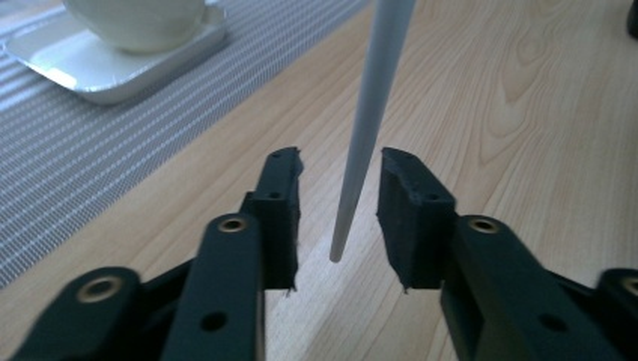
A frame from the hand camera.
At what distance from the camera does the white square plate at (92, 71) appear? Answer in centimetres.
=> 27.4 centimetres.
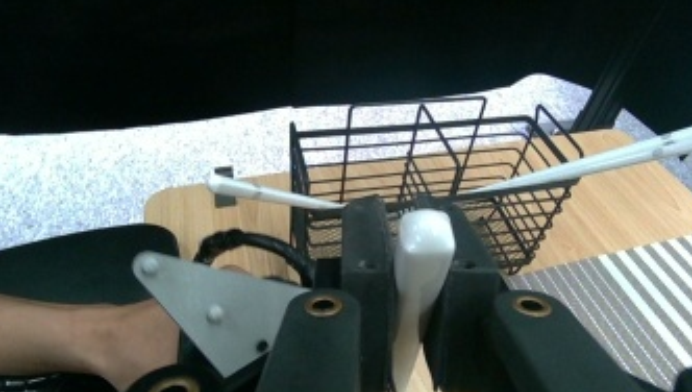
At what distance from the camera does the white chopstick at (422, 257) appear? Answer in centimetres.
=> 7.5 centimetres.
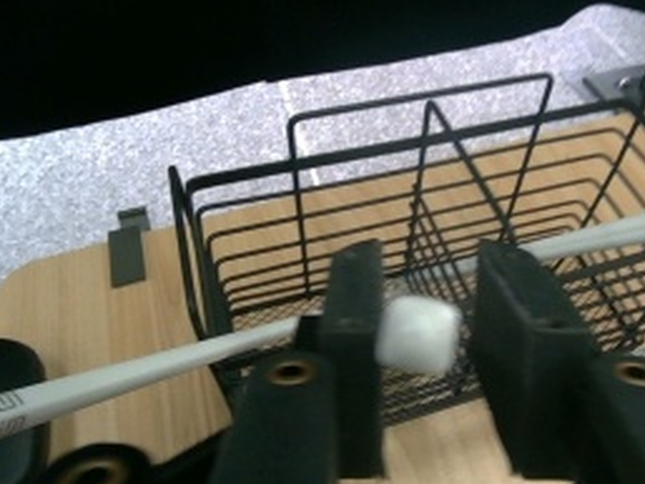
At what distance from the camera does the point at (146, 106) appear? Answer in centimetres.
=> 114.5 centimetres.
